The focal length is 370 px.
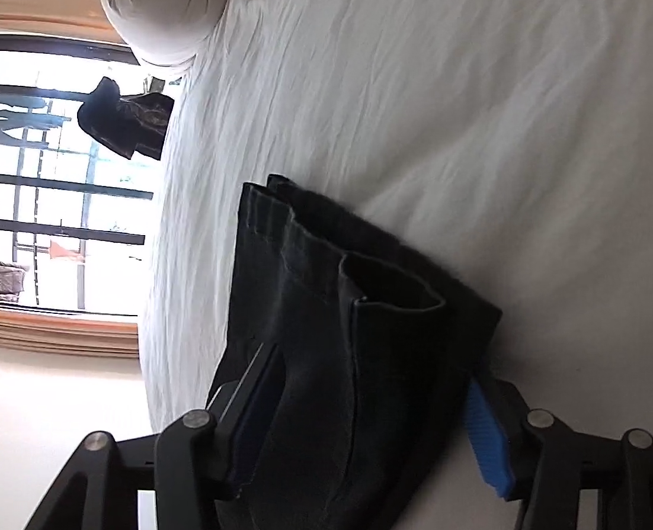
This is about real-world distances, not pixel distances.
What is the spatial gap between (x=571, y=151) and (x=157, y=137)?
2312mm

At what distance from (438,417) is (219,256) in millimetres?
301

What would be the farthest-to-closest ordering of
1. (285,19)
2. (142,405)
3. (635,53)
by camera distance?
(142,405) > (285,19) > (635,53)

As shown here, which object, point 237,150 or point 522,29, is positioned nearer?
point 522,29

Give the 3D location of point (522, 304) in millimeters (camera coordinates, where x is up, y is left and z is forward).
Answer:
(-12, -57, 96)

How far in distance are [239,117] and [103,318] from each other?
2.68m

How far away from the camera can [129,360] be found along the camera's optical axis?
244.2 centimetres

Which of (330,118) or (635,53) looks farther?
(330,118)

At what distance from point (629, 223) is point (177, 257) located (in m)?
0.66

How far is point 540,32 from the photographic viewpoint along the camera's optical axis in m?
0.09

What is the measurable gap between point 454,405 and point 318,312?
0.08 m

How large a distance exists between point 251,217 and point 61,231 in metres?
2.80

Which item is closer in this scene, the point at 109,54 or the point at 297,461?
the point at 297,461

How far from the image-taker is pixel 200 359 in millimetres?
415

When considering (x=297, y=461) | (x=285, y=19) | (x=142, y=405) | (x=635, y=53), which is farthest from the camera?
(x=142, y=405)

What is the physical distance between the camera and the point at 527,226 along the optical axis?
9.6cm

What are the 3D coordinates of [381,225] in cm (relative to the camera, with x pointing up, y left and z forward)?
(1.7, -2.3, 15.3)

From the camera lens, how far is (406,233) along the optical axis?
140mm

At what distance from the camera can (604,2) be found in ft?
0.22

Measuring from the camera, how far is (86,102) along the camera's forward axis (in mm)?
1709

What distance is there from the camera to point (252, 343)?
25.1 centimetres

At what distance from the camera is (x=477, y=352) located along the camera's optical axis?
10.3cm

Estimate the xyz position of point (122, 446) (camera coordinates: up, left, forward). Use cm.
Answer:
(-4.4, 5.1, 7.1)
